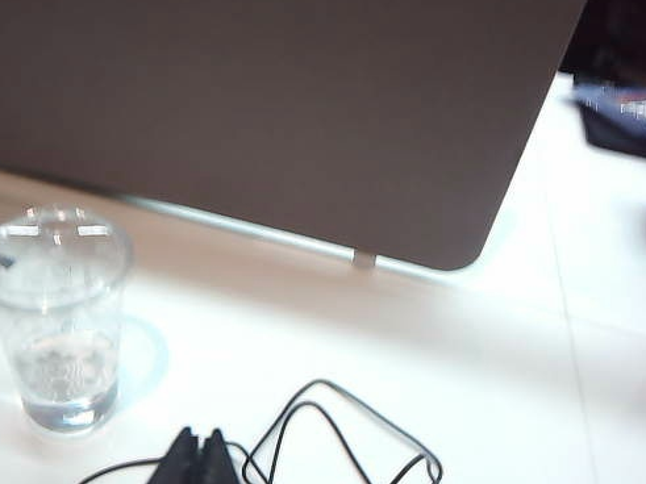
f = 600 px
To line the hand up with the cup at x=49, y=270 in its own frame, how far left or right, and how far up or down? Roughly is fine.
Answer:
5 in left / 5 in down.
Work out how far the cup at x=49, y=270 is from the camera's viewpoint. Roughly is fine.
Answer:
Around 14 in.
